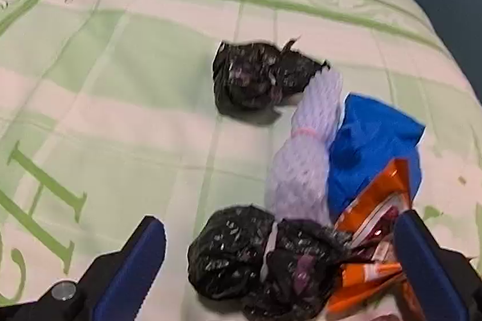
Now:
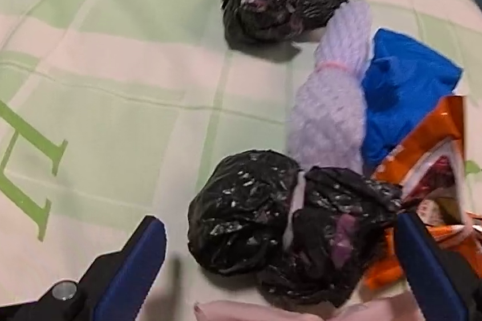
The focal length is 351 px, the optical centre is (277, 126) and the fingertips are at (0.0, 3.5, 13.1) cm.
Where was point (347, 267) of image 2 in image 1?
[305, 293]
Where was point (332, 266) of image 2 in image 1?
[294, 293]
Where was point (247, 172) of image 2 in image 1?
[232, 222]
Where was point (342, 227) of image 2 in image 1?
[302, 263]
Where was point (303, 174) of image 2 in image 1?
[276, 224]
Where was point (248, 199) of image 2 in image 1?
[233, 243]
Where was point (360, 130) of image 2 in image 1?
[322, 188]
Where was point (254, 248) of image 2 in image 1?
[237, 279]
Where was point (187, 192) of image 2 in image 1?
[187, 237]
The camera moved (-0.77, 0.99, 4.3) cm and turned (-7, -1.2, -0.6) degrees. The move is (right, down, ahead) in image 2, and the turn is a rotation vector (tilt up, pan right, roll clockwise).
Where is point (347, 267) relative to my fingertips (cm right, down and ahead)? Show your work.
Match in image 1: (305, 293)
Lens distortion: noticeable, but triangulation still works here
Corrected for the turn = (305, 293) rotated by (7, 1.2, 0.6) degrees = (309, 244)
Shift in x = 309 - 347 = -38 px
Pixels from centre = 309 - 277 = 32 px
Depth = (focal length · move right - pixels from centre · move ahead) / shift = (351 · (-0.77) - 32 · 4.3) / (-38) = (-270.27 - 137.6) / (-38) = -407.87 / (-38) = 10.7 cm
Right of the camera ≈ 2.3 cm
Down from the camera ≈ 4.6 cm
From the fingertips = (right, down, depth) - fingertips = (2.3, 4.6, 10.7) - (0.0, 3.5, 13.1) = (2.3, 1.1, -2.4) cm
Is that point where the fingertips would close? maybe
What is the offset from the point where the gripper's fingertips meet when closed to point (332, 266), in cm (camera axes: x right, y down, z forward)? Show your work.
Match in image 1: (294, 293)
Lens distortion: noticeable, but triangulation still works here
Corrected for the turn = (294, 293) rotated by (7, 1.2, 0.6) degrees = (299, 243)
Shift in x = 299 - 332 = -33 px
Pixels from centre = 299 - 277 = 22 px
Depth = (focal length · move right - pixels from centre · move ahead) / shift = (351 · (-0.77) - 22 · 4.3) / (-33) = (-270.27 - 94.6) / (-33) = -364.87 / (-33) = 11.1 cm
Right of the camera ≈ 1.8 cm
Down from the camera ≈ 4.7 cm
From the fingertips = (right, down, depth) - fingertips = (1.8, 4.7, 11.1) - (0.0, 3.5, 13.1) = (1.8, 1.2, -2.0) cm
Is that point where the fingertips would close? yes
